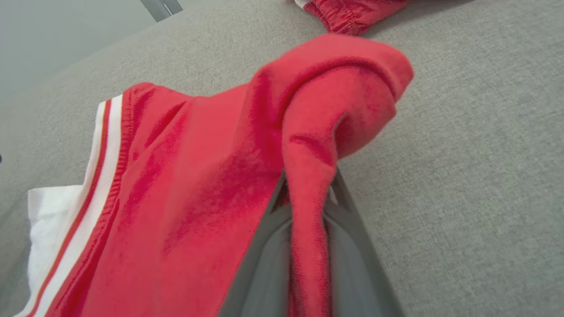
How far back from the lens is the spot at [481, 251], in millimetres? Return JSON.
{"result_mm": 118}
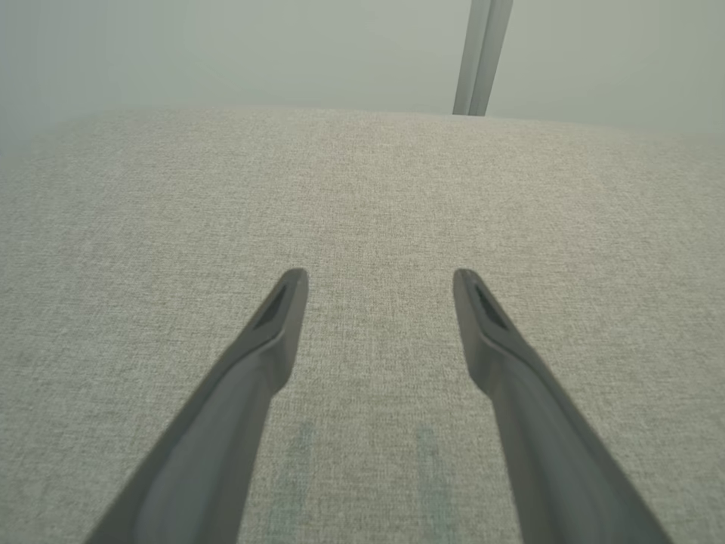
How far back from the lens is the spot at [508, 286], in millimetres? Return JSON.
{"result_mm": 197}
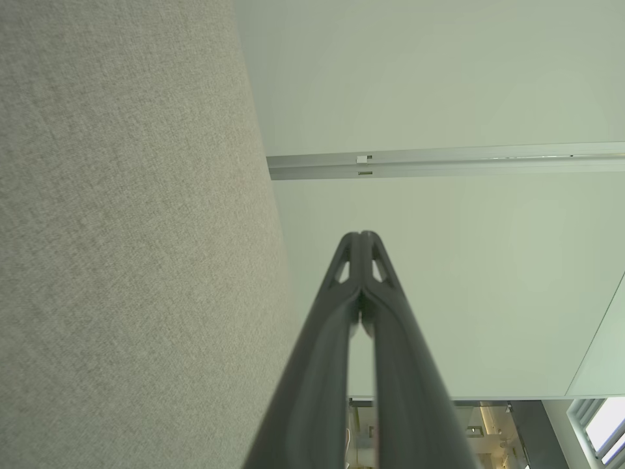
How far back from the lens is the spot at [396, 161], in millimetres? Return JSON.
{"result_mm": 707}
